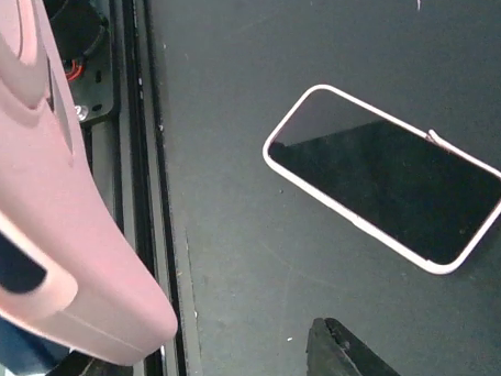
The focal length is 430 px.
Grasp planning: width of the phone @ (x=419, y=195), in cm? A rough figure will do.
8

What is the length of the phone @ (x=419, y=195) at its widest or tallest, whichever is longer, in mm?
153

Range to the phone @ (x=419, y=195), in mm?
276

